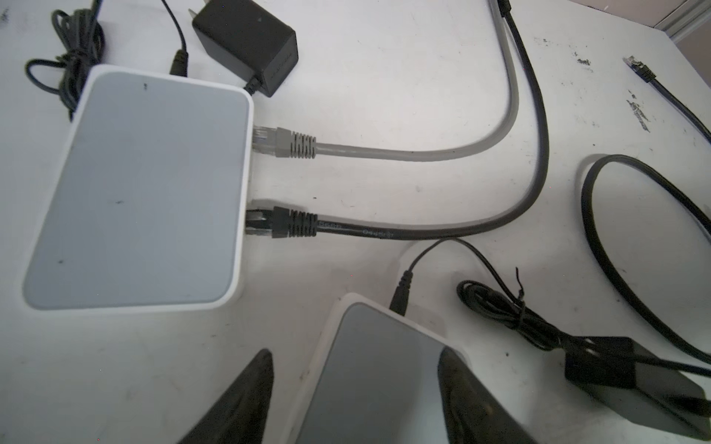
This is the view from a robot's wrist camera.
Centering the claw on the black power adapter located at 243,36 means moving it 6.2 centimetres left and 11.1 centimetres up.
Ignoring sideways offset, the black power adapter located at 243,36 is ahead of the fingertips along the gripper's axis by 11.4 centimetres.
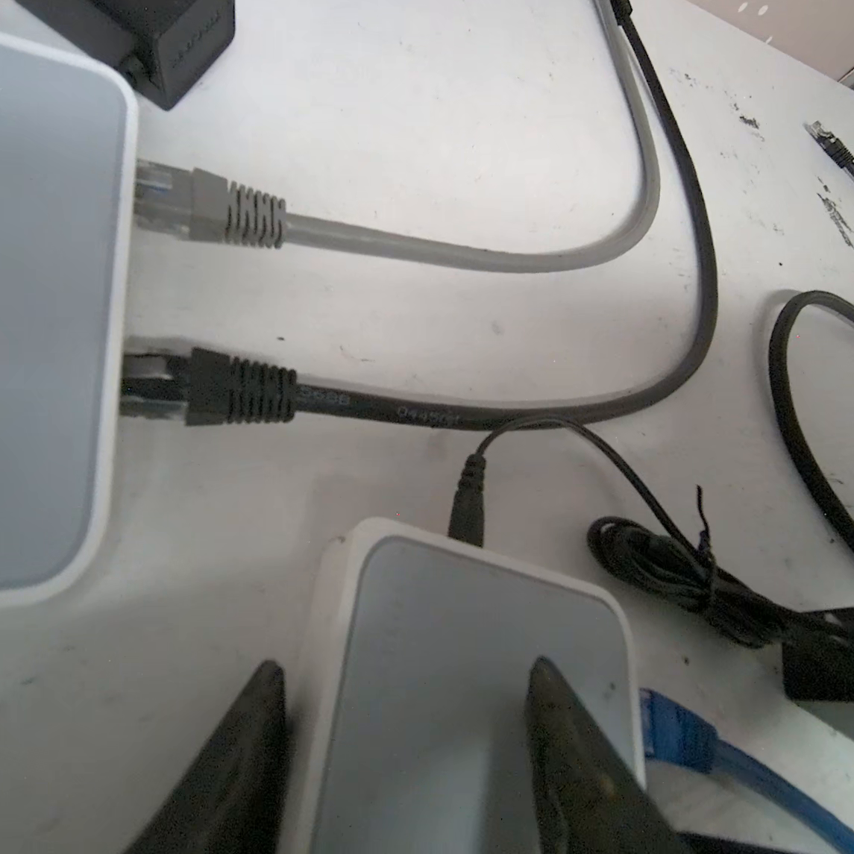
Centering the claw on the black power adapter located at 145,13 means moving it 6.2 centimetres left and 11.1 centimetres up.
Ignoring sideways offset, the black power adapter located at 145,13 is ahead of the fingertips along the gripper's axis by 8.9 centimetres.
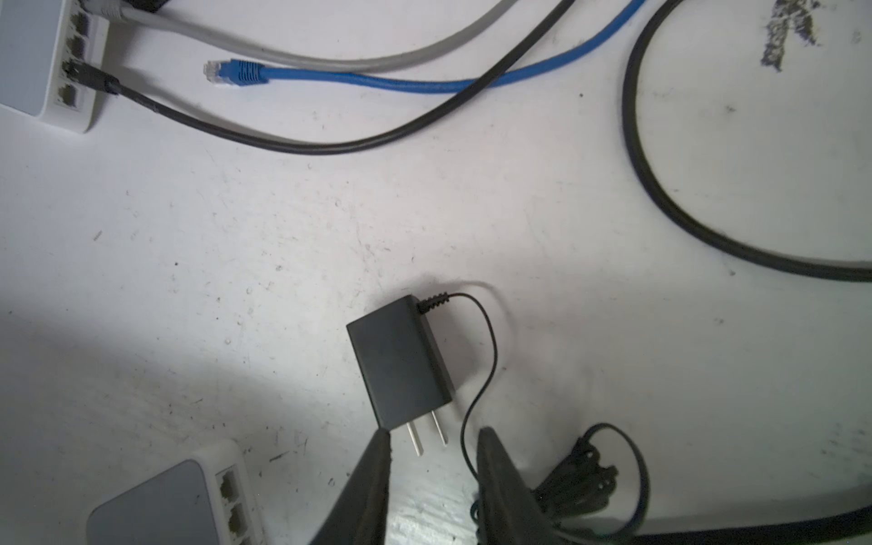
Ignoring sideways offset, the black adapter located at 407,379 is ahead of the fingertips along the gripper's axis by 3.8 centimetres.
